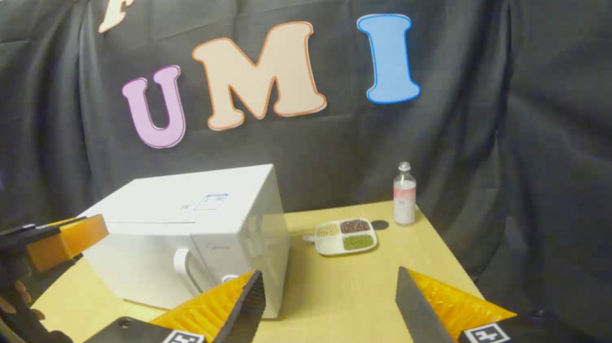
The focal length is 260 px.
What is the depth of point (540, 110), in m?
0.536
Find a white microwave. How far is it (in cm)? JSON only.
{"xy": [193, 222], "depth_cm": 34.4}
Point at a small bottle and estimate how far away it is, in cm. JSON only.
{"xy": [402, 182], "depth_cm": 63.6}
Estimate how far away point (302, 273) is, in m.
0.541
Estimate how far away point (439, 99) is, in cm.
68.7
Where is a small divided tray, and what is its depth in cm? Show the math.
Position in the image: (344, 236)
Endpoints: (308, 241), (374, 232)
Size in pixels = sqrt((374 - 308)^2 + (241 - 232)^2) = 67 px
Real size ≈ 17.3 cm
Depth = focal length * real size / size in pixels = 260 * 17.3 / 67 = 67.1 cm
